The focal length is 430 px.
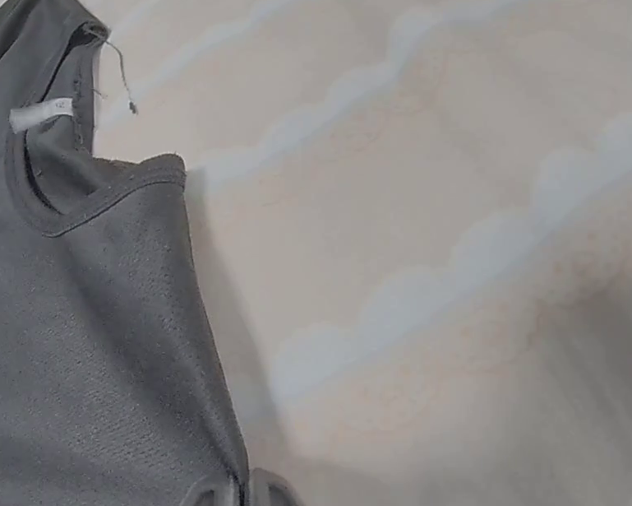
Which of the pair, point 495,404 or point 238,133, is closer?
point 495,404

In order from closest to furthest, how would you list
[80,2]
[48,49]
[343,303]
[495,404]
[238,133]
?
[495,404]
[343,303]
[238,133]
[48,49]
[80,2]

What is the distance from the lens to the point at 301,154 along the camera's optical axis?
143 mm

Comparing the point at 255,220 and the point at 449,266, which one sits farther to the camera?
the point at 255,220

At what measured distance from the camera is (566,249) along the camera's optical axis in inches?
4.19

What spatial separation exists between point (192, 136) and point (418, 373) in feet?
0.394

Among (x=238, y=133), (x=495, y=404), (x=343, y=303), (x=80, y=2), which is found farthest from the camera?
(x=80, y=2)

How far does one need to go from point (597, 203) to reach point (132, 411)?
0.142 m

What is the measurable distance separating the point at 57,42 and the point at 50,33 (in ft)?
0.094

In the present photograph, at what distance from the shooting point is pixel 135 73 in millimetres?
193

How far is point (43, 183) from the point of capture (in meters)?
0.162

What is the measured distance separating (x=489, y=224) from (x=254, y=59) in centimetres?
11.8

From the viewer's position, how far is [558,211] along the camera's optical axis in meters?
0.111

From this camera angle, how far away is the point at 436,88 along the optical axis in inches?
5.44

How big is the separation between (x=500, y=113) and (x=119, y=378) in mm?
142

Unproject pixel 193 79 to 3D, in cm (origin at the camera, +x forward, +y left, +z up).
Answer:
(17.7, 5.3, 7.8)

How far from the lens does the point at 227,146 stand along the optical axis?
154mm

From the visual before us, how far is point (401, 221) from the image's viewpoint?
0.122m

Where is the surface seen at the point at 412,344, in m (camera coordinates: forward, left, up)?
(0.107, -0.025, -0.023)

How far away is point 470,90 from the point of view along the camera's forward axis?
13.5 centimetres

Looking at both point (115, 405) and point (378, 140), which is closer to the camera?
point (115, 405)

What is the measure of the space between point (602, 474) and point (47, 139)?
0.232 meters

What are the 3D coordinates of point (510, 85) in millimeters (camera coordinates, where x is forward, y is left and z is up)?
(131, -65, 53)
